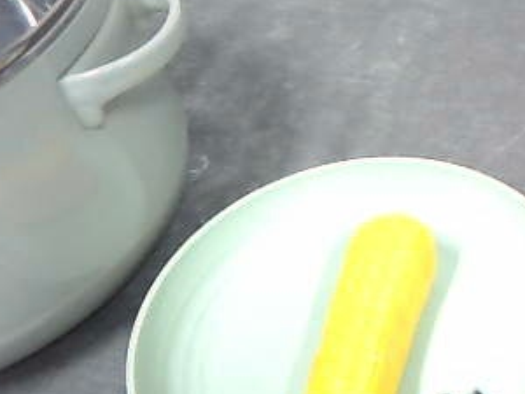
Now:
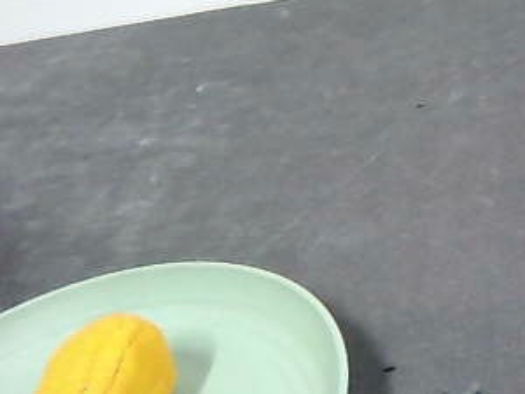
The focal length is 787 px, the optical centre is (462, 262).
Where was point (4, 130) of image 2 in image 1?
out of view
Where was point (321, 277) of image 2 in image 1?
out of view
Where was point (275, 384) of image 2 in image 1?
[515, 298]
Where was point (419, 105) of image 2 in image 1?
out of view
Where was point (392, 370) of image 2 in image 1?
out of view
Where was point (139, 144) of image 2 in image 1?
out of view
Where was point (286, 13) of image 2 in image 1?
out of view
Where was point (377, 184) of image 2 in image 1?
out of view
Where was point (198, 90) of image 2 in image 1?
out of view
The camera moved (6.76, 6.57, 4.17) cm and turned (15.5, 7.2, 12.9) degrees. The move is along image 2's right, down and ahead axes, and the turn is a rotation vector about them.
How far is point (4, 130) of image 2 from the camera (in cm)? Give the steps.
Same point in image 1: out of view, so can't triangulate
Depth: about 59.1 cm
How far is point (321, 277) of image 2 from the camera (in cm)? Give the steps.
Same point in image 1: out of view, so can't triangulate
Depth: about 37.6 cm
